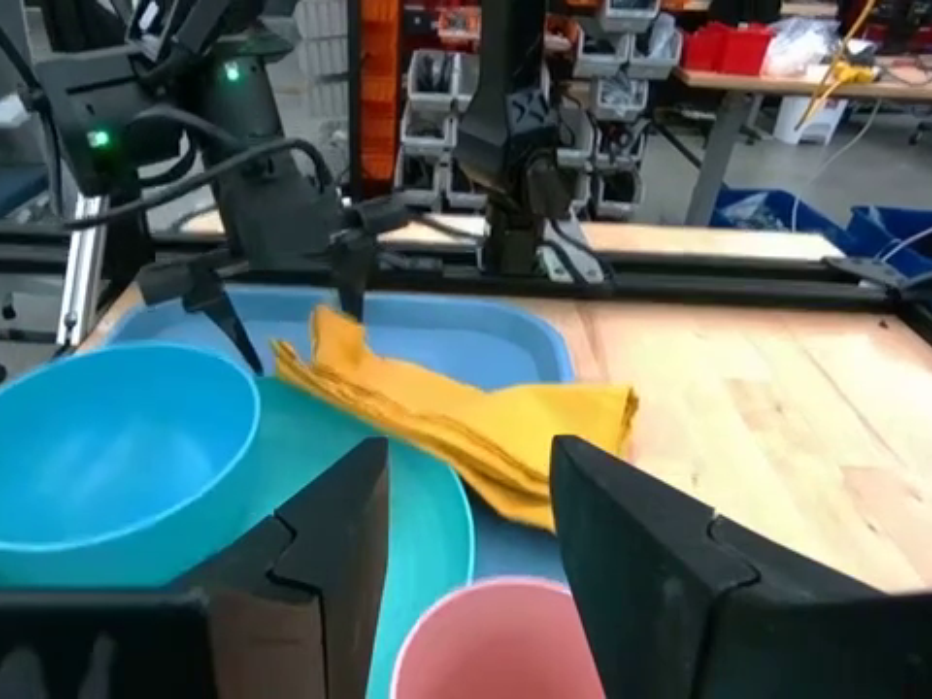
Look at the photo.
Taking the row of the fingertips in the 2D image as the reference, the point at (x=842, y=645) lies below it.
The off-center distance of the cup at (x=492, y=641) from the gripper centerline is 19mm to the right.
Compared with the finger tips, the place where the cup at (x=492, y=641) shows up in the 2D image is lower.
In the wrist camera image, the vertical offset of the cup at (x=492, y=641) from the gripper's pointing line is 116mm down.
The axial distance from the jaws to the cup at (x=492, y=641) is 73mm.
